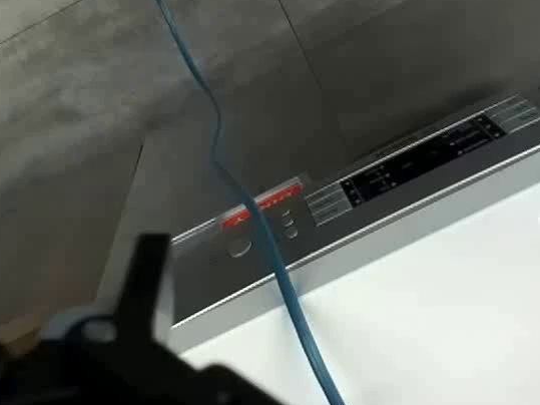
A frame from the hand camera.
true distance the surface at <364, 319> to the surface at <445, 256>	65 mm
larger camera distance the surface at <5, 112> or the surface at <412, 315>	The surface at <5, 112>
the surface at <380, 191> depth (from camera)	544 mm
